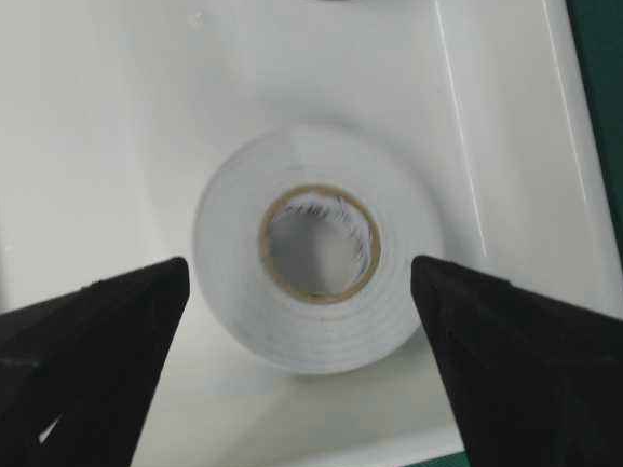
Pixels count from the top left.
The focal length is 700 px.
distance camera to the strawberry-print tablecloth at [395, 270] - Not in the image.
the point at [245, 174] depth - 21 cm.
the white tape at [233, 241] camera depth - 21 cm.
